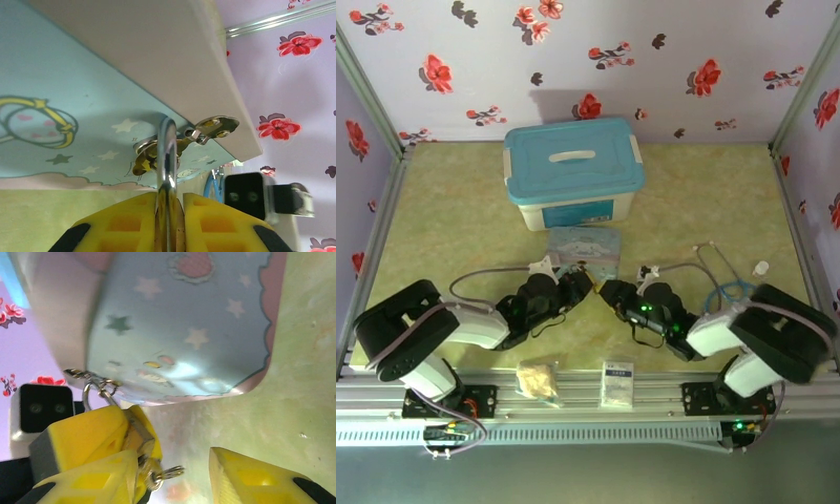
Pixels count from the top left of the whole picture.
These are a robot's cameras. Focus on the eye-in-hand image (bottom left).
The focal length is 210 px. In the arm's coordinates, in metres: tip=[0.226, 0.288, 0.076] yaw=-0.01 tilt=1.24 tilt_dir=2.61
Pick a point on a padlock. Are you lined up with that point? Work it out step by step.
Padlock: pixel (137, 431)
Where the gripper would land if lowered vertically: (280, 441)
Error right in the picture ≈ -0.014 m
Error up in the picture ≈ 0.011 m
Picture right, in the arm's axes = (cos(yaw), sin(yaw)) = (cos(-0.01), sin(-0.01)) = (1.000, -0.010)
Picture up, in the arm's axes = (-sin(yaw), cos(yaw)) = (0.010, 1.000)
Move = error right * picture right + error up * picture up = -0.014 * (1.000, -0.010) + 0.011 * (0.010, 1.000) = (-0.014, 0.011) m
Goal = tip + move = (0.226, 0.288) + (-0.014, 0.011) = (0.212, 0.299) m
Length of the move = sqrt((-0.014)^2 + 0.011^2) = 0.018 m
Lined up (within 0.02 m)? 0.018 < 0.02, so yes
